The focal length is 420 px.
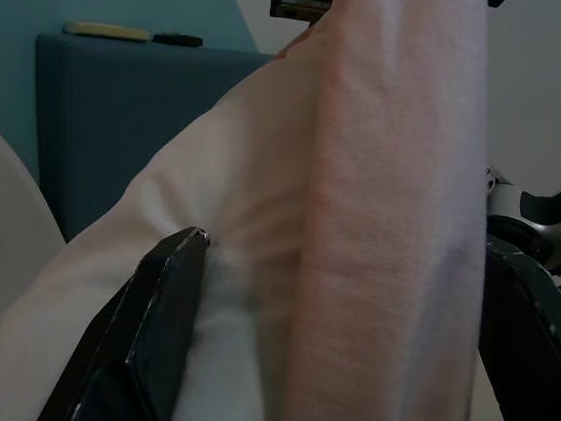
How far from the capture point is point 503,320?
0.250 feet

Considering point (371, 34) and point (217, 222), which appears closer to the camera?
point (371, 34)

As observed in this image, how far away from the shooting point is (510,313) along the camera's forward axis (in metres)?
0.074

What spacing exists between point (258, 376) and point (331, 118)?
0.053 meters

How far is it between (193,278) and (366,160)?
49 millimetres

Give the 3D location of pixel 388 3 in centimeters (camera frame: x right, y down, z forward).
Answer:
(2.2, -4.2, 8.2)

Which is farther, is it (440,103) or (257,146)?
(257,146)

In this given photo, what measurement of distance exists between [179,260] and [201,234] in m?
0.018

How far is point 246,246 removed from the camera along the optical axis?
108 mm

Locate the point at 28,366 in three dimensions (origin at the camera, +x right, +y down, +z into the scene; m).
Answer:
(-0.055, 0.034, 0.093)

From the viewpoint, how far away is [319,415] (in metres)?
0.069

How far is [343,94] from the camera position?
0.081 meters

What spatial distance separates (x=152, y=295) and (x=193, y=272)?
0.075 feet

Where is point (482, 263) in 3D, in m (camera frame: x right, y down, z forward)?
(0.037, 0.010, 0.076)

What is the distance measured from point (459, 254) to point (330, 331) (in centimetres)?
2.7

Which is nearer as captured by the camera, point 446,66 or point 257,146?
point 446,66

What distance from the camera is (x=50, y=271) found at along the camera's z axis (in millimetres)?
120

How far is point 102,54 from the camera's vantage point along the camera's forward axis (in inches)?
29.68

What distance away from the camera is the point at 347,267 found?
0.241ft

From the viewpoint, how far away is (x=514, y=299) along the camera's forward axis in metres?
0.073
